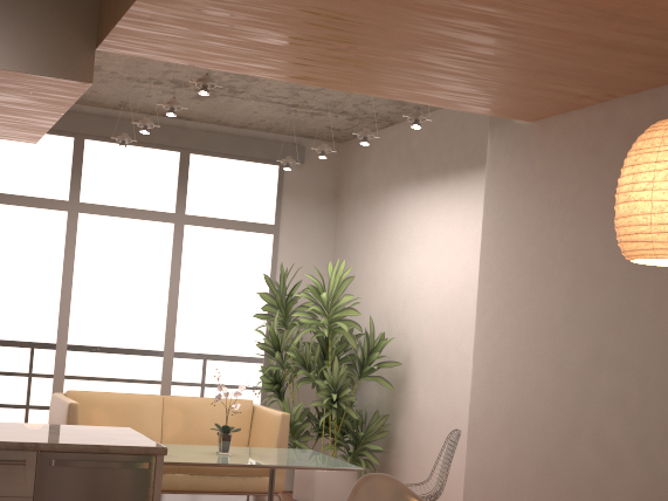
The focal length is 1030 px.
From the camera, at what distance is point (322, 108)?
9.01 m

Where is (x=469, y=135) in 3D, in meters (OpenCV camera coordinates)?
(1.06, -0.90, 8.26)

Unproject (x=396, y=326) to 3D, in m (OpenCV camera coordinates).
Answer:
(0.54, 0.66, 9.07)

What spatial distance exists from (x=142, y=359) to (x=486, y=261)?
429 centimetres

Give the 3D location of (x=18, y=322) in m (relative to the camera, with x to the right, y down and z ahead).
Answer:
(-2.87, 0.65, 9.20)

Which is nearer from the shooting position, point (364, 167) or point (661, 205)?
point (661, 205)

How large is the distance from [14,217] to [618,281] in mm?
5845

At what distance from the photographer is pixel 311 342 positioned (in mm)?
8815

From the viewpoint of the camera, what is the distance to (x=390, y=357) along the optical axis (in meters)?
9.10

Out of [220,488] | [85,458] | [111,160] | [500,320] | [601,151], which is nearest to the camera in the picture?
[85,458]

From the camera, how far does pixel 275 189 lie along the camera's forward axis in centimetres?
1027

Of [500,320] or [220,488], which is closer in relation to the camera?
[500,320]

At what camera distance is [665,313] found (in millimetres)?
5007

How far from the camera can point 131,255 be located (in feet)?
31.7

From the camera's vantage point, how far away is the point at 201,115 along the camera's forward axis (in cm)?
964

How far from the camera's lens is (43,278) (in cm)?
931

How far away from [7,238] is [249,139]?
2520 mm

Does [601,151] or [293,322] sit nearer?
[601,151]

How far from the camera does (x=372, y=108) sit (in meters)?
8.88

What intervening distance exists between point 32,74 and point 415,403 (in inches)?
184

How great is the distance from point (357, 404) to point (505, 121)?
395cm

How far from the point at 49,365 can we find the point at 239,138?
2840 millimetres

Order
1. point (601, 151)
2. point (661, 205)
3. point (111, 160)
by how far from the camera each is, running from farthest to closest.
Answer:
1. point (111, 160)
2. point (601, 151)
3. point (661, 205)
